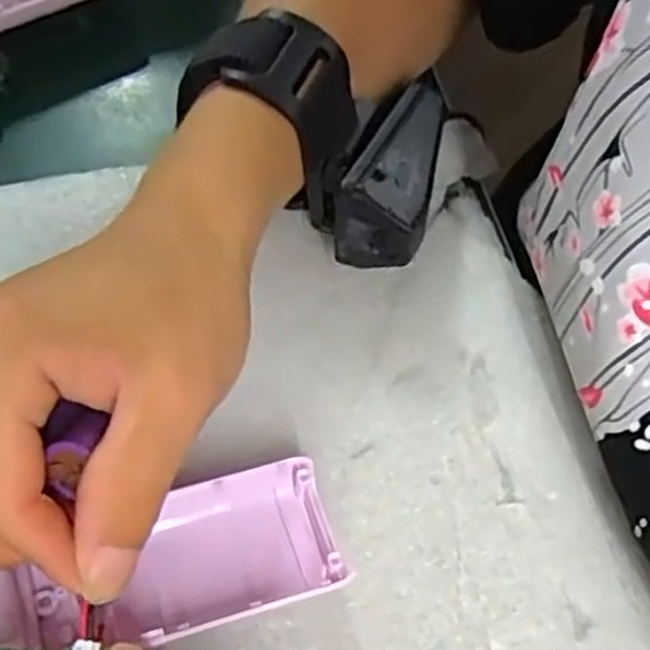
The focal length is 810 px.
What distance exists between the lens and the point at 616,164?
225 millimetres

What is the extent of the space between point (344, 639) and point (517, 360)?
112 millimetres

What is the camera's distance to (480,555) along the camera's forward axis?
0.249 m

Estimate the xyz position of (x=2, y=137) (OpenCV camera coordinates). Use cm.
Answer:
(-12.7, -7.2, 33.0)

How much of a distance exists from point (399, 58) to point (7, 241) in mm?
159

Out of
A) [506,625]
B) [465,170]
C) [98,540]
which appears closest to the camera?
[98,540]

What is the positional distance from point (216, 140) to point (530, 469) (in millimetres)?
146

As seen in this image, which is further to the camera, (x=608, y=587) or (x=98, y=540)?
(x=608, y=587)

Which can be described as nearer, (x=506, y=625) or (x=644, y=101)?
(x=644, y=101)

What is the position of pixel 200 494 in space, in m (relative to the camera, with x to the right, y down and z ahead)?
(-0.037, 0.051, 0.237)

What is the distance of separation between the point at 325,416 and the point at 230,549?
59 mm

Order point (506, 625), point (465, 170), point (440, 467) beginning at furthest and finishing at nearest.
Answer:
point (465, 170) > point (440, 467) > point (506, 625)

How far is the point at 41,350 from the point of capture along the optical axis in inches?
7.65

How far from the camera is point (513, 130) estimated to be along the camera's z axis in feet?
1.203

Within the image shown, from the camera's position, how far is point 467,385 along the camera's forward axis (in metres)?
0.278

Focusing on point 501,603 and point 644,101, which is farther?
point 501,603

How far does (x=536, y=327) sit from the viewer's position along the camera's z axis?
0.951 feet

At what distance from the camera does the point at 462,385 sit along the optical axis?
27.8 cm

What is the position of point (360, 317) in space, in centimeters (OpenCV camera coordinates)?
(1.3, -0.1, 29.2)

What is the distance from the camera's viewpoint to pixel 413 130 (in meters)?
0.291

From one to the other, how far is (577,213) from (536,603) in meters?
0.118

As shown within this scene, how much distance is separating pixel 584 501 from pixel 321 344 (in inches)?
4.05

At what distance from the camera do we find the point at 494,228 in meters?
0.320
